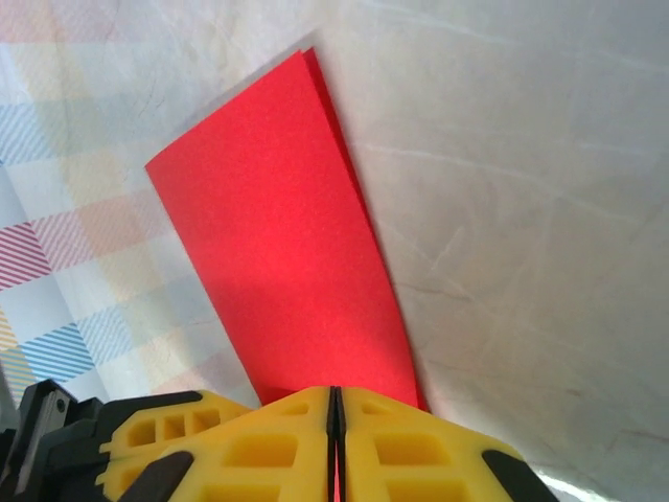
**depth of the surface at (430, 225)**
8.0 cm.

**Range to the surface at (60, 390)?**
18.3 cm.

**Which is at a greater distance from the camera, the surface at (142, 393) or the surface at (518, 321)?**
The surface at (142, 393).

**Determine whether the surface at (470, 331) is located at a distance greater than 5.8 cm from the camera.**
Yes.

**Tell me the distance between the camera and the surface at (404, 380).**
10.2 cm.

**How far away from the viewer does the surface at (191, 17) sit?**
11.3 cm.

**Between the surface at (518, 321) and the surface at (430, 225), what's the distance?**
2.4 cm.

